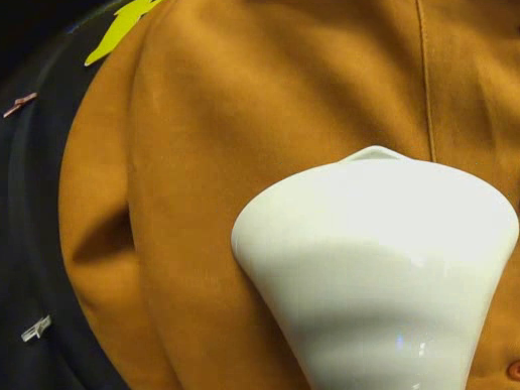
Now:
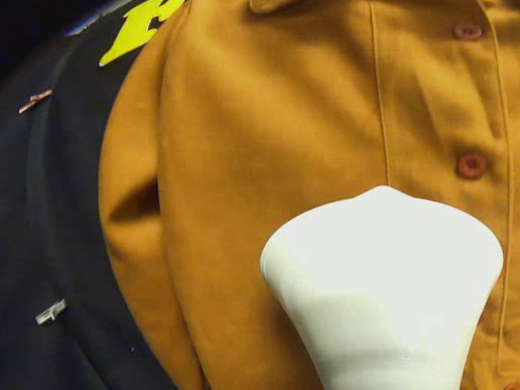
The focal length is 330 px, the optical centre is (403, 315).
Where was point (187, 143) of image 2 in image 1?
[165, 159]
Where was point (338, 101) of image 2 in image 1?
[373, 104]
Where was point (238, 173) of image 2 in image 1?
[235, 202]
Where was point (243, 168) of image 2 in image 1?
[242, 195]
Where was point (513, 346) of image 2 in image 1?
out of view
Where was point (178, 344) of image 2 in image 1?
out of view
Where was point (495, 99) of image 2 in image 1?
out of view
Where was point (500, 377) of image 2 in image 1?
out of view
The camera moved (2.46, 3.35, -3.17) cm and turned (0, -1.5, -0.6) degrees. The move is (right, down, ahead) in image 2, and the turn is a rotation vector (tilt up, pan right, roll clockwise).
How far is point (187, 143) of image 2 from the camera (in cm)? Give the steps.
Match in image 1: (165, 159)
Lens distortion: too large to triangulate
Depth by eye ≈ 12.0 cm
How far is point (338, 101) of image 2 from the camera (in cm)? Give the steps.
Match in image 1: (373, 104)
Lens distortion: too large to triangulate
Depth by eye ≈ 12.7 cm
